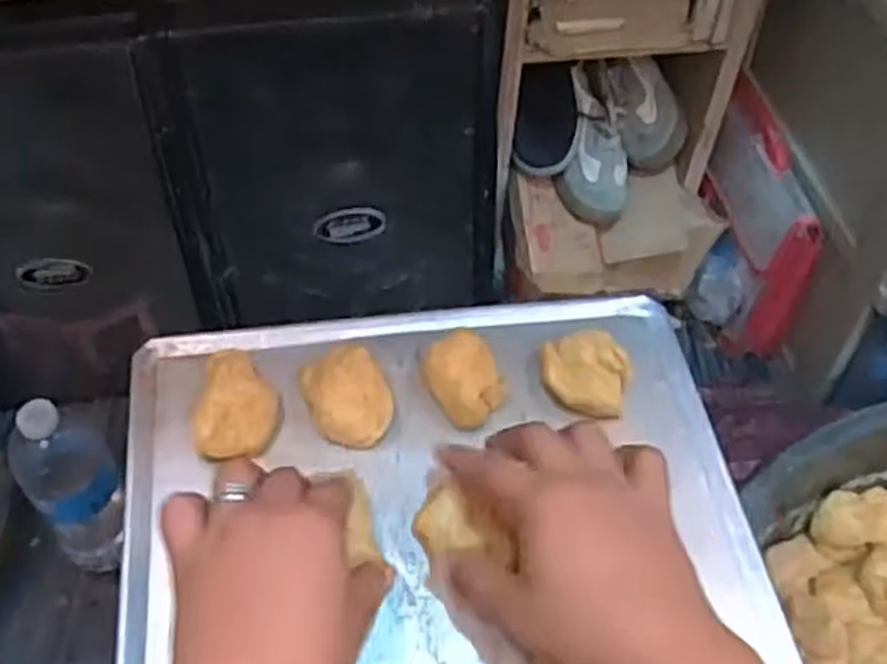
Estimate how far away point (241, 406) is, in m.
0.50
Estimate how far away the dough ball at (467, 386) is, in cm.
52.0
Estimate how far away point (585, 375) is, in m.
0.51
